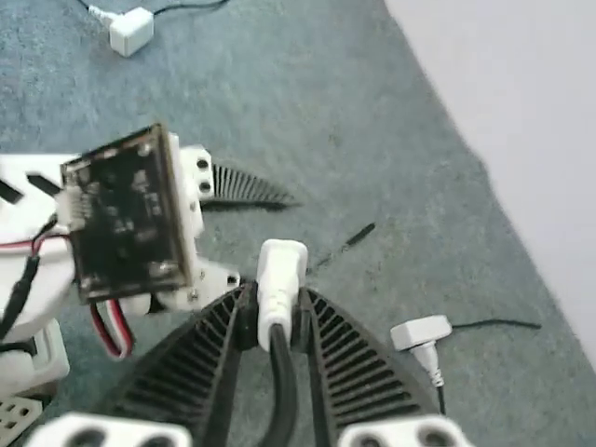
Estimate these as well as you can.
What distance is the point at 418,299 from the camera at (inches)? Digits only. 16.5
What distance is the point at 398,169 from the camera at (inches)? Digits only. 19.2
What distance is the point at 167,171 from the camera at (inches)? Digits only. 5.4
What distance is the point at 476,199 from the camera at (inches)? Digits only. 20.0
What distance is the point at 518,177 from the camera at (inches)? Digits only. 19.6
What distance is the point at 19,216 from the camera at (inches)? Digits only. 5.9
